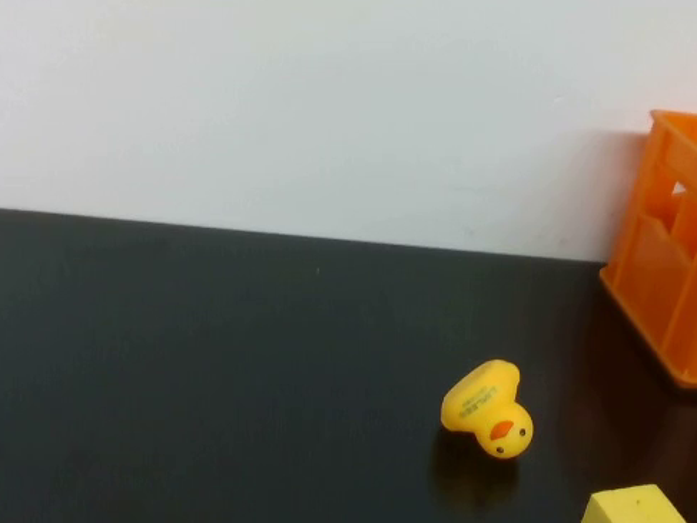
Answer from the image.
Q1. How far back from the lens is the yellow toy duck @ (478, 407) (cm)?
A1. 44.5

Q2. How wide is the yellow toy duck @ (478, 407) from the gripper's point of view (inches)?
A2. 1.8

